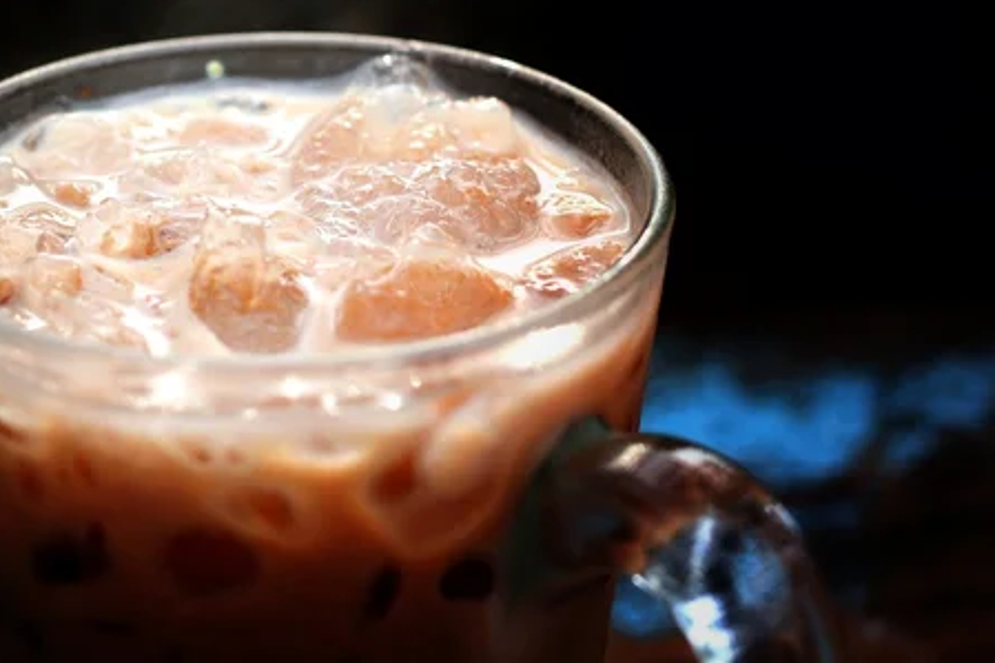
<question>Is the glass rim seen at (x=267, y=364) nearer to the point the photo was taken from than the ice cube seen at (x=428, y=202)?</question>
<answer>Yes.</answer>
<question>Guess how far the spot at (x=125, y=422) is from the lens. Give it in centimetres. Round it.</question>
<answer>19</answer>
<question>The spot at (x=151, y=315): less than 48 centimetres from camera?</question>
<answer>Yes.</answer>
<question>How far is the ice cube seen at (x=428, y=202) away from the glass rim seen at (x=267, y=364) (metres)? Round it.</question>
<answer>0.05</answer>
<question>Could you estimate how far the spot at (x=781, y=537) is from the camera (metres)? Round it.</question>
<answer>0.18</answer>
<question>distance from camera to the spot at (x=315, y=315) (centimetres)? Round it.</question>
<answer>20</answer>
